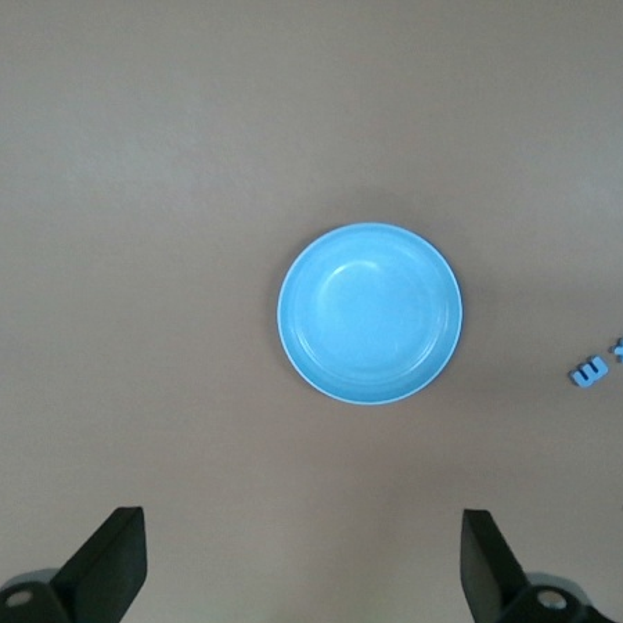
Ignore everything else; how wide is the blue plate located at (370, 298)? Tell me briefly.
The blue plate located at (370, 298) measures 19.8 cm across.
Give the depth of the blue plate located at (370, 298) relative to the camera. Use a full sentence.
The camera's distance to the blue plate located at (370, 298) comes out to 59.9 cm.
